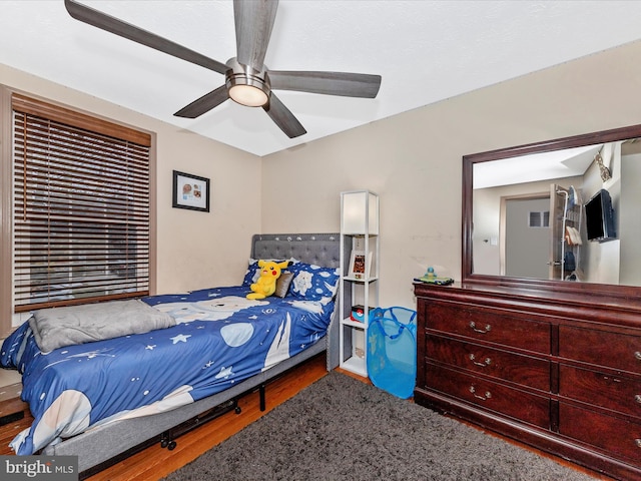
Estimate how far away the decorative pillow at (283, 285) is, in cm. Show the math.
Edges: (288, 271), (278, 297)
Real size ≈ 28.8 cm
Apparent size = sqrt((288 - 278)^2 + (297 - 271)^2) = 28 px
Focal length ≈ 270 px
Distance = focal length * real size / apparent size = 270 * 28.8 / 28 = 277.7 cm
